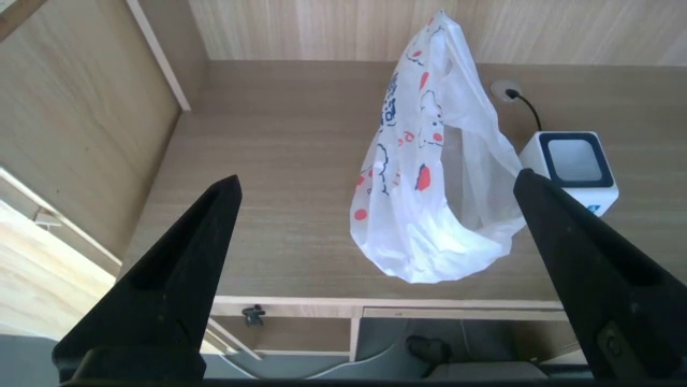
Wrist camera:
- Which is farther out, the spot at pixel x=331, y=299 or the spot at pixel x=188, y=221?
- the spot at pixel x=331, y=299
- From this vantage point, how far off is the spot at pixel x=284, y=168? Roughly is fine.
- ~549 mm
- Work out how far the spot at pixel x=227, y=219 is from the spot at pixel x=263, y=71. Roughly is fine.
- ~626 mm
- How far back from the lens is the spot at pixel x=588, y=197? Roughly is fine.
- ~461 mm
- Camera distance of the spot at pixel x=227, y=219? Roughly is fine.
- ~115 mm
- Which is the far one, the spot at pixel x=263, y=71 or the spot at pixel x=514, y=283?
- the spot at pixel x=263, y=71
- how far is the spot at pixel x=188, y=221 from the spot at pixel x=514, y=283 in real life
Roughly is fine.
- ~445 mm
